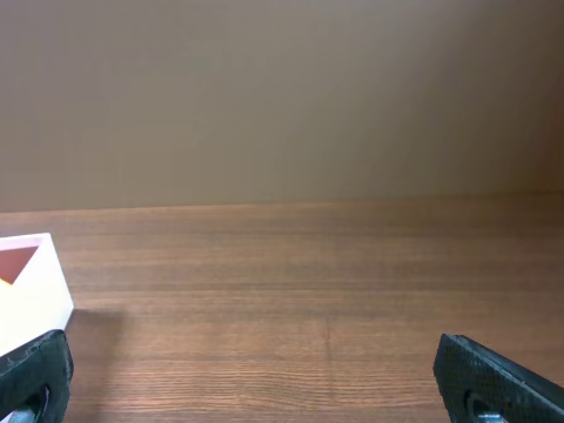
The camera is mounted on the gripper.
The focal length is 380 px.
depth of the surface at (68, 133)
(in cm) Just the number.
57.3

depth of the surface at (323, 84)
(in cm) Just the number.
56.5

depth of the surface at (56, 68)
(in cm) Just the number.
53.1

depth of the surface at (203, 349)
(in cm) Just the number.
34.5

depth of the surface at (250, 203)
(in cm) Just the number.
63.6

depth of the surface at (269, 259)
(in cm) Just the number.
48.4

